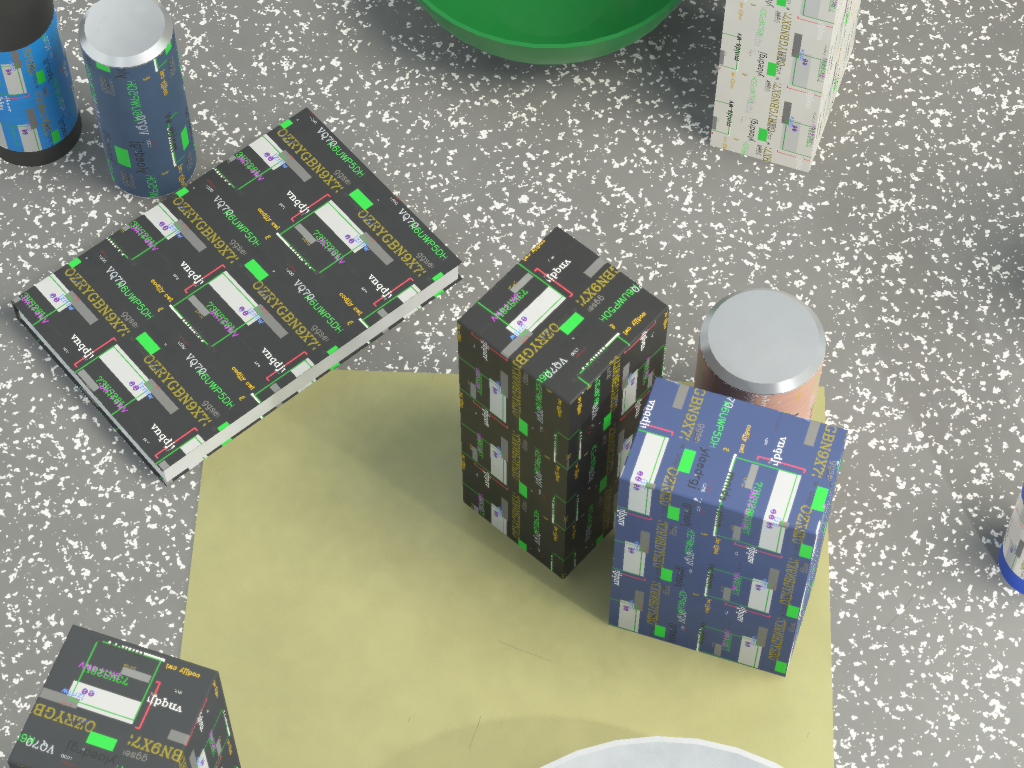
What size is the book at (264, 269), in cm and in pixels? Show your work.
Physical size ≈ 21.6 cm
Edge pixels: (85, 395), (384, 186)
Size in the image = √((384 - 85)² + (395 - 186)²) = 365 px
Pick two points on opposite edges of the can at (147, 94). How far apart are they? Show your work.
Physical size ≈ 5.2 cm
Edge pixels: (94, 105), (183, 88)
Size in the image = √((183 - 94)² + (105 - 88)²) = 91 px
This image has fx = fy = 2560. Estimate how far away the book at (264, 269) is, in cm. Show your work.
Distance = focal length × physical size / size in the image = 2560 × 21.6 / 365 = 151.5 cm
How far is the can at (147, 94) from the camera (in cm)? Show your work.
Distance = focal length × physical size / size in the image = 2560 × 5.2 / 91 = 146.3 cm
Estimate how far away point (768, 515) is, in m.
1.233
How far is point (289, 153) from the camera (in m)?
1.527
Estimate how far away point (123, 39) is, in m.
1.424
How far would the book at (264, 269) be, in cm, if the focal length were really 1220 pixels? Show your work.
Distance = focal length × physical size / size in the image = 1220 × 21.6 / 365 = 72.2 cm
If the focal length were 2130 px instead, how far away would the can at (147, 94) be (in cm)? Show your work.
Distance = focal length × physical size / size in the image = 2130 × 5.2 / 91 = 121.7 cm
